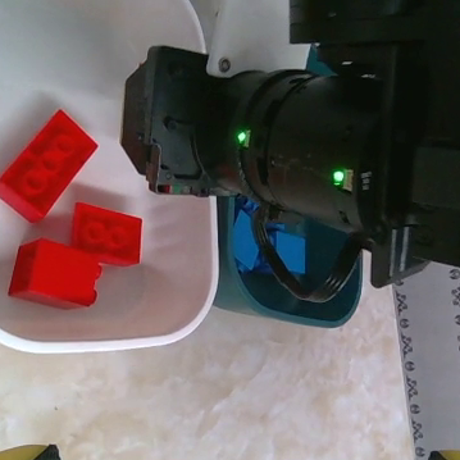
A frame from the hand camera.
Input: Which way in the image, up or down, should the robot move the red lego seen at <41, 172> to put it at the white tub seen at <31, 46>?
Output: up
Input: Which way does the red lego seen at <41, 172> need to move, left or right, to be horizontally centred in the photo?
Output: right
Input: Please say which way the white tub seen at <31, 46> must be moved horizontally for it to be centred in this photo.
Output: right
